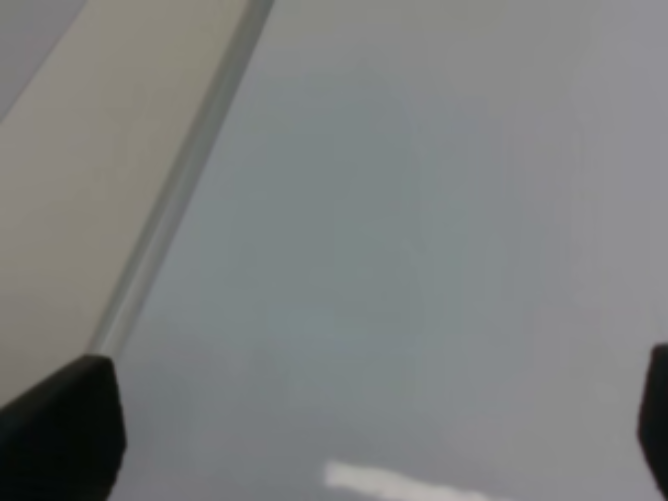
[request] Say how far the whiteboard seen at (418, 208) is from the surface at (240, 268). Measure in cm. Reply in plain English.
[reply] The whiteboard seen at (418, 208) and the surface at (240, 268) are 13.5 cm apart.
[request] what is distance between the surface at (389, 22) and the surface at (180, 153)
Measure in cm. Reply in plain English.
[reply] Measured point to point, the surface at (389, 22) and the surface at (180, 153) are 20.6 cm apart.
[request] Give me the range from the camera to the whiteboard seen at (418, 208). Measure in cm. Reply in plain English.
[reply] The camera depth at the whiteboard seen at (418, 208) is 37.5 cm.
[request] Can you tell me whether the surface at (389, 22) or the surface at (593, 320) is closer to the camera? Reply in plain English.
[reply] Between the surface at (389, 22) and the surface at (593, 320), the one that comes first in depth is the surface at (593, 320).
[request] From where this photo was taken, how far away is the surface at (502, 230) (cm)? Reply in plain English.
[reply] The distance from the camera to the surface at (502, 230) comes out to 36.4 cm.
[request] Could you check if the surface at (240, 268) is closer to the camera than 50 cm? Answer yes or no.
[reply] yes
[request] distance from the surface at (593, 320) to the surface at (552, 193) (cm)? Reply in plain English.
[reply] The actual distance between the surface at (593, 320) and the surface at (552, 193) is close to 9.2 cm.
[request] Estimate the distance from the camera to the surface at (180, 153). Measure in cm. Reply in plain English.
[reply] The camera is separated from the surface at (180, 153) by 40.7 cm.
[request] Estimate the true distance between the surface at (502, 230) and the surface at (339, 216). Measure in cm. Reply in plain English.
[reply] Between the surface at (502, 230) and the surface at (339, 216), the distance is 11.6 cm.
